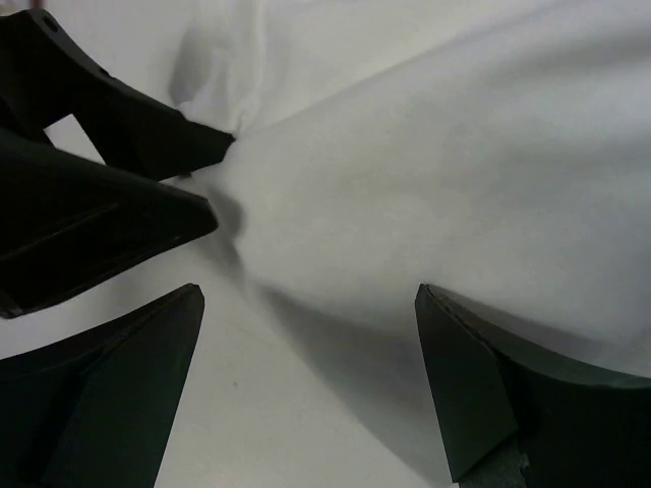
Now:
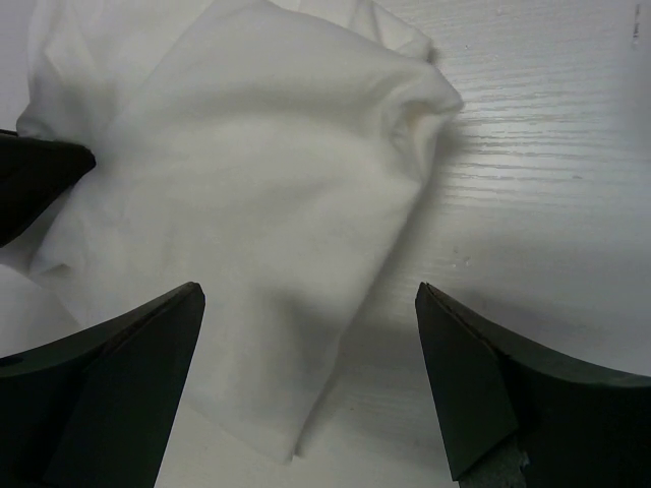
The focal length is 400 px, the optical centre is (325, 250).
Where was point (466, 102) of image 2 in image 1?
hidden
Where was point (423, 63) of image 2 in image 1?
hidden
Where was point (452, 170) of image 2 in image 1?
hidden
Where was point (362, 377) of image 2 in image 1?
out of view
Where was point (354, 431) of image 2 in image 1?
out of view
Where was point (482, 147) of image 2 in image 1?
hidden
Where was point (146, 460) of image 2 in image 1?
on the gripper
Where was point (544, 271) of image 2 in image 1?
out of view
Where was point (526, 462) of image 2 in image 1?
on the gripper
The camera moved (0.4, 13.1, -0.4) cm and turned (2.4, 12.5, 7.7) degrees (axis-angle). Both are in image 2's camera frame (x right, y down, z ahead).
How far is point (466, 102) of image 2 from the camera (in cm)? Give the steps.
Same point in image 1: hidden, so can't triangulate
Estimated depth ≈ 18.1 cm
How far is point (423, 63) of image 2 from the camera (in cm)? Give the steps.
Same point in image 1: hidden, so can't triangulate
Estimated depth ≈ 17.7 cm
